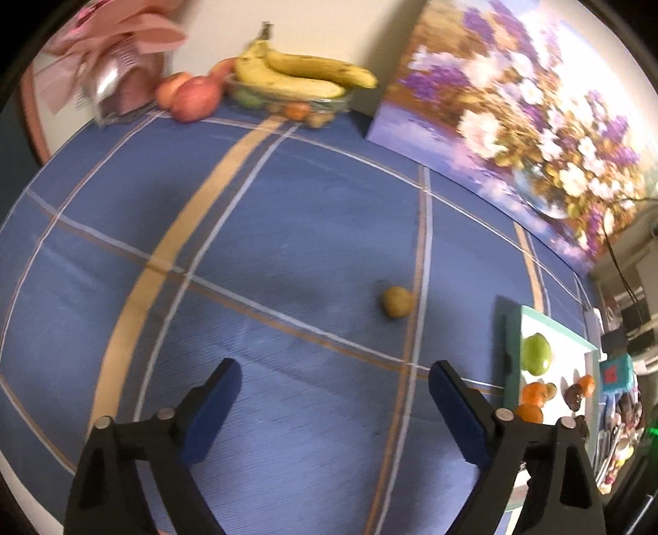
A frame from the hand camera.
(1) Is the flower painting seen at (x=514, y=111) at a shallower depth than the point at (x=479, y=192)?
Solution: Yes
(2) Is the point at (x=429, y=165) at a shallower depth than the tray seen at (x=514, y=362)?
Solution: No
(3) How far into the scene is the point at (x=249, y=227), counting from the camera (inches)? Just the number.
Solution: 8.5
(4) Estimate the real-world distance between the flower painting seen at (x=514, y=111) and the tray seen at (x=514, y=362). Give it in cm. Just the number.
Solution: 33.9
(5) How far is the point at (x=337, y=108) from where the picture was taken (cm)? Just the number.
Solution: 29.3
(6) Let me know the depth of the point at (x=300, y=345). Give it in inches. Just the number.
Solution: 7.3
